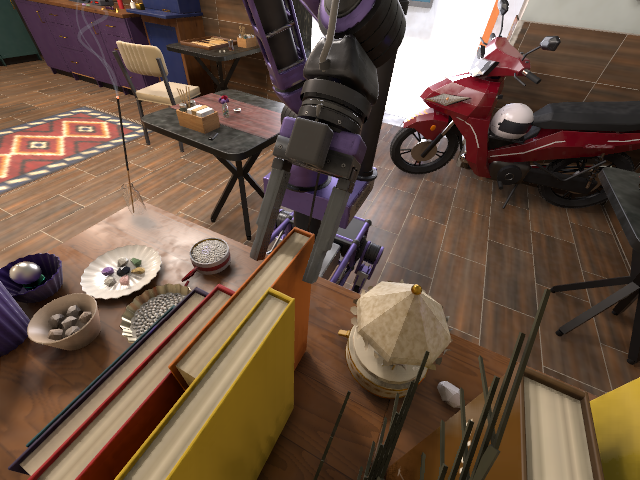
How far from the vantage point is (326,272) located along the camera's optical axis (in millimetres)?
1076

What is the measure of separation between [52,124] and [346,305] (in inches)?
158.53

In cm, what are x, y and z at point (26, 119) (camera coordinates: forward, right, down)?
(309.0, -315.5, -129.5)

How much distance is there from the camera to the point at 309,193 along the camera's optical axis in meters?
0.780

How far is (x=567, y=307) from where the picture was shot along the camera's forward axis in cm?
174.0

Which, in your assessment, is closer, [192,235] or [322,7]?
[322,7]

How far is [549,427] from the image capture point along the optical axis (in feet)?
0.483

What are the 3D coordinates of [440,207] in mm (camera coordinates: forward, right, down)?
(2415, 1012, -273)

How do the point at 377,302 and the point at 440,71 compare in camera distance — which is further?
the point at 440,71

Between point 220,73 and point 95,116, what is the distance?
5.199ft

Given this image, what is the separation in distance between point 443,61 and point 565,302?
688.7 centimetres

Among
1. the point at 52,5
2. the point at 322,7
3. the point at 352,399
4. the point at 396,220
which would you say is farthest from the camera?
the point at 52,5

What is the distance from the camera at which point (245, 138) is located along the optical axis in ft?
4.692

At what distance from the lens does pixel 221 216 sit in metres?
2.140

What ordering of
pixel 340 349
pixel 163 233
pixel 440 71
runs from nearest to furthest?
pixel 340 349 → pixel 163 233 → pixel 440 71

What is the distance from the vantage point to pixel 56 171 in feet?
7.933

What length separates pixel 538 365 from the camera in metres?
1.460

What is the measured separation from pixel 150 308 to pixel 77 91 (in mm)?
4829

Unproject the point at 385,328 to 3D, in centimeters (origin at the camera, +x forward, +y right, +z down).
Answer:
(37.6, 8.6, 11.6)

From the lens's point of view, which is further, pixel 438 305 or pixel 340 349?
pixel 340 349

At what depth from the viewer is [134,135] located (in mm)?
2985

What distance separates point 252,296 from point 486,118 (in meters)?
2.418

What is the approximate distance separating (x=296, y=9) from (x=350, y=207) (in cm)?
329.7
